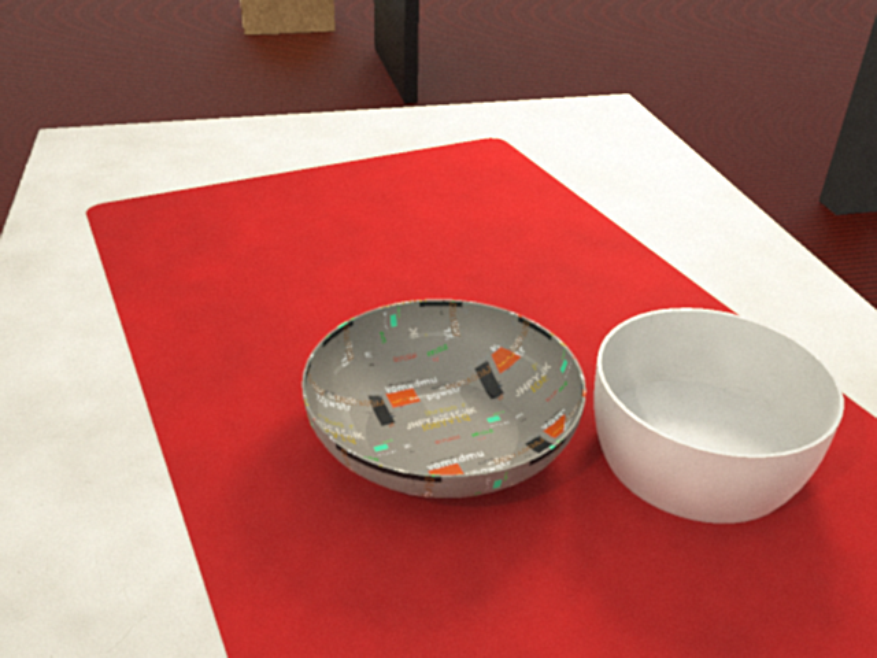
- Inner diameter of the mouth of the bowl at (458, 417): 12.9 centimeters
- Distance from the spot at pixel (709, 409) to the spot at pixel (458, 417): 12.6 centimeters
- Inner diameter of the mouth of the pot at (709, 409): 10.4 centimeters
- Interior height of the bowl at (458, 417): 3.2 centimeters
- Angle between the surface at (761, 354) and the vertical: 4 degrees
